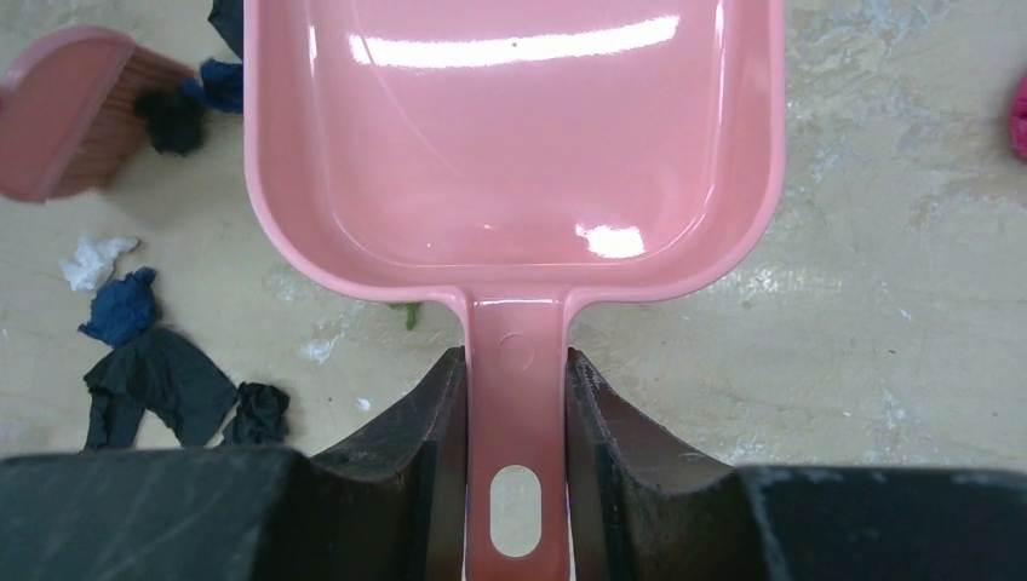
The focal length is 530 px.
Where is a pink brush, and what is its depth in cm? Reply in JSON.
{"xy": [73, 84], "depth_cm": 29.0}
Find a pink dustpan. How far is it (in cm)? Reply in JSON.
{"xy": [515, 151], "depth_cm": 15.6}
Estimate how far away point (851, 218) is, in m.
0.289
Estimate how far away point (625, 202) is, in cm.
15.5
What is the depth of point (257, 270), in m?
0.355
